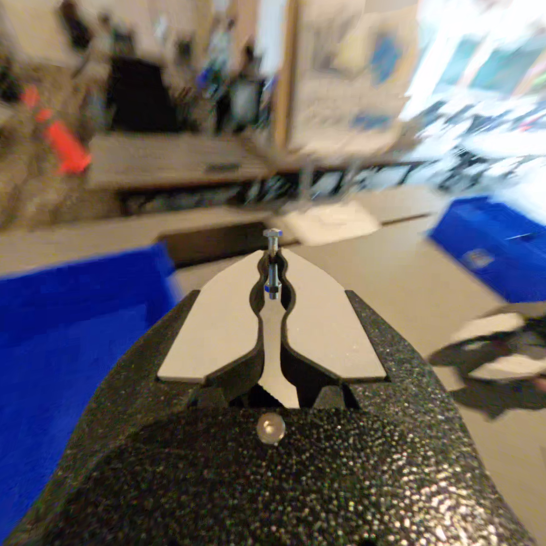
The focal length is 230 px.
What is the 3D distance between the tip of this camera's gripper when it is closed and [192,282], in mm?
295

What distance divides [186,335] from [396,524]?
0.215 feet

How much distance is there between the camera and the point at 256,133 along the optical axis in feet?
7.258

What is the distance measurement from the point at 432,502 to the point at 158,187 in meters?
1.859

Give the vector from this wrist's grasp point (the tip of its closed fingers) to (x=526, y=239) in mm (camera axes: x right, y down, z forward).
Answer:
(654, -77, 448)

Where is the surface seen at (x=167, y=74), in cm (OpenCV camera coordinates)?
(-150.6, -283.8, 328.3)

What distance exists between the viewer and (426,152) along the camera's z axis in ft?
9.003

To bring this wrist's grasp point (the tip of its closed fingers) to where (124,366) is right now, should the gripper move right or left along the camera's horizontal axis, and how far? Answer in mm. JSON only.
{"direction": "left", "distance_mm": 43}

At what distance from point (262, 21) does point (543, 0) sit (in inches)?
193.58

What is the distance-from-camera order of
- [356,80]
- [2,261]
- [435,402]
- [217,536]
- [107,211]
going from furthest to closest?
[107,211] > [356,80] > [2,261] > [435,402] > [217,536]

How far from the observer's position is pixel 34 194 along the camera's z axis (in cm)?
224.7

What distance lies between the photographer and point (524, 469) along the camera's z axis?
0.936 feet

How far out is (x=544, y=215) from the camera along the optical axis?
3.242m

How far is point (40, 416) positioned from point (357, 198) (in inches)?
31.54

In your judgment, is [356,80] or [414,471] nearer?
[414,471]

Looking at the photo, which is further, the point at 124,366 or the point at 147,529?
the point at 124,366

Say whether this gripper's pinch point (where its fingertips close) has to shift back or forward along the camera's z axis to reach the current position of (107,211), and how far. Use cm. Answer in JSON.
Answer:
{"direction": "forward", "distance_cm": 207.1}

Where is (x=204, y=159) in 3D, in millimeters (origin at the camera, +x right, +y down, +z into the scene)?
(-533, -883, 1777)

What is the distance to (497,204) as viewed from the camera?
633 mm

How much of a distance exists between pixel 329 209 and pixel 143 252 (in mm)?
489

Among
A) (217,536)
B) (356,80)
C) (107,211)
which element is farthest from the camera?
(107,211)

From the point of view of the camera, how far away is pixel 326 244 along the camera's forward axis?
536 mm

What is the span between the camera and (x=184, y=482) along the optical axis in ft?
0.138

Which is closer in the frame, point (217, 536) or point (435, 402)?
point (217, 536)

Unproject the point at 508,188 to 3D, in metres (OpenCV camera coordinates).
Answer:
(4.064, -1.464, 3.951)

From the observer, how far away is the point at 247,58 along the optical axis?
321.3cm

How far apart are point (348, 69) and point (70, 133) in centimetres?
459.1
